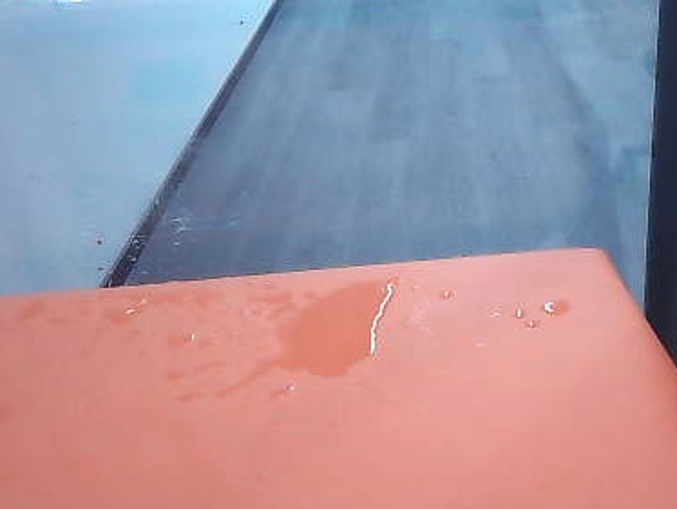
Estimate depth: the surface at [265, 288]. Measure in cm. approximately 50.2cm
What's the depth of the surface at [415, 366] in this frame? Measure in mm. approximately 415mm
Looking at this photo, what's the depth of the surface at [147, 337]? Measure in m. approximately 0.477m
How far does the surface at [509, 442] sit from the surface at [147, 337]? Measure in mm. approximately 220mm
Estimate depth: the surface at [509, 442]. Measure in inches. approximately 14.1in
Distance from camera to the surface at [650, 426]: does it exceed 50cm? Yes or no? no
